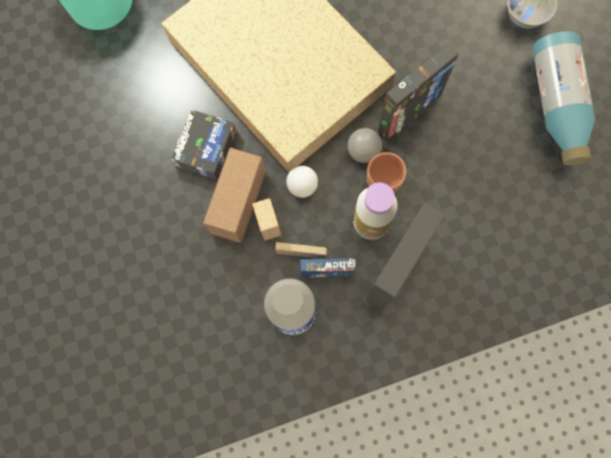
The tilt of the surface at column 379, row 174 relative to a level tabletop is 0 degrees.
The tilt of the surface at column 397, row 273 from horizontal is 0 degrees.
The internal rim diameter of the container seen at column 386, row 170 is 4.0 cm.
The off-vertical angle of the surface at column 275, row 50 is 90 degrees.
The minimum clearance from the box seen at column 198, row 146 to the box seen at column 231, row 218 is 1.4 cm.
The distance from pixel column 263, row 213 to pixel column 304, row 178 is 6.4 cm.
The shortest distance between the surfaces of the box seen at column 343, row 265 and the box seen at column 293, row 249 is 0.8 cm.
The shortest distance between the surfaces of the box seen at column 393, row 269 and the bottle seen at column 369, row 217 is 2.0 cm.
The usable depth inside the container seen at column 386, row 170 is 2.7 cm.
